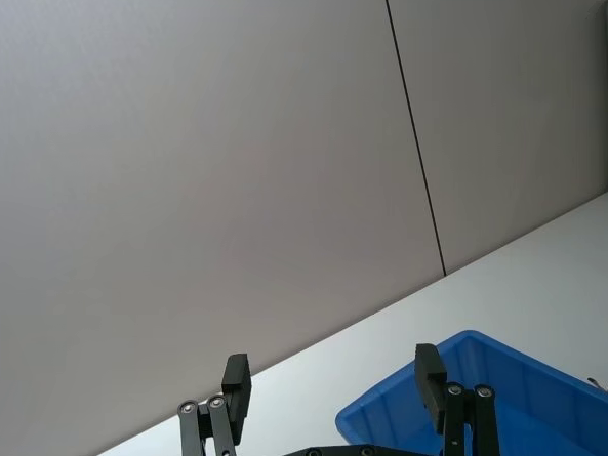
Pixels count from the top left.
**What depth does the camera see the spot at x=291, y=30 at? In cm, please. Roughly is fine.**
52

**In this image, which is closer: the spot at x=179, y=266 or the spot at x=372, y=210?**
spot at x=179, y=266

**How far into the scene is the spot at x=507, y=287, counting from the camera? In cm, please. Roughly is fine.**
60

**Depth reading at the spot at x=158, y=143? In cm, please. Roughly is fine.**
49

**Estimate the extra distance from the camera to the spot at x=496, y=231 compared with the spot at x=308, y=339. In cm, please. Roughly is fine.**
11

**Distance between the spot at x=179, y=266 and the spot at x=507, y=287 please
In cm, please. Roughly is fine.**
47

